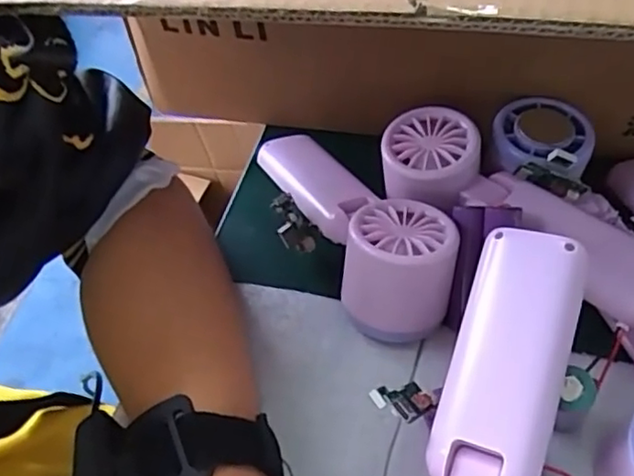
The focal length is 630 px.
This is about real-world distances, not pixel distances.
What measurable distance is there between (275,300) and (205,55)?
0.168m

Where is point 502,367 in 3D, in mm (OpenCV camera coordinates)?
(74, 52, 251)

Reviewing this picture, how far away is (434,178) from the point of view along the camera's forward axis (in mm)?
339

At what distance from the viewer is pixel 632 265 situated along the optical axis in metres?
0.297

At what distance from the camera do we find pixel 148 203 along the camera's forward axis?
32.4cm

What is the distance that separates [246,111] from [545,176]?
20.8 centimetres

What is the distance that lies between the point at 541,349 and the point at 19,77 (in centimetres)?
23.4

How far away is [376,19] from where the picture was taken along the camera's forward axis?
23.1 cm

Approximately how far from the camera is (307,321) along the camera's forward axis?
13.27 inches

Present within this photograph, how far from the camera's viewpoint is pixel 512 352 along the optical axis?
0.251m

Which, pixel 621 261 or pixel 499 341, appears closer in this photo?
pixel 499 341

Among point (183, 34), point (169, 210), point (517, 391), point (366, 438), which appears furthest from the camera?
point (183, 34)

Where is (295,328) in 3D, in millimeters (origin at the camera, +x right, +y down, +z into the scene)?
(-12, 48, 335)

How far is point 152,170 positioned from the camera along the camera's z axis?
1.070 feet

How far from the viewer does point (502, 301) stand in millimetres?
258

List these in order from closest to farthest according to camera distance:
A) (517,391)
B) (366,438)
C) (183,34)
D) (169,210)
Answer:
1. (517,391)
2. (366,438)
3. (169,210)
4. (183,34)

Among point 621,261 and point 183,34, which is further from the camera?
point 183,34

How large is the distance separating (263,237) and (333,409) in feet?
0.425

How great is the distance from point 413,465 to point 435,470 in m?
0.043

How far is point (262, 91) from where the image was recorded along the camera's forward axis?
1.375ft

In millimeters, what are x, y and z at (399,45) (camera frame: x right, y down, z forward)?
(46, -108, 350)

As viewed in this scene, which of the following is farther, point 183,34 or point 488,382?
point 183,34

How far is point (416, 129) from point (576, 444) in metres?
0.183
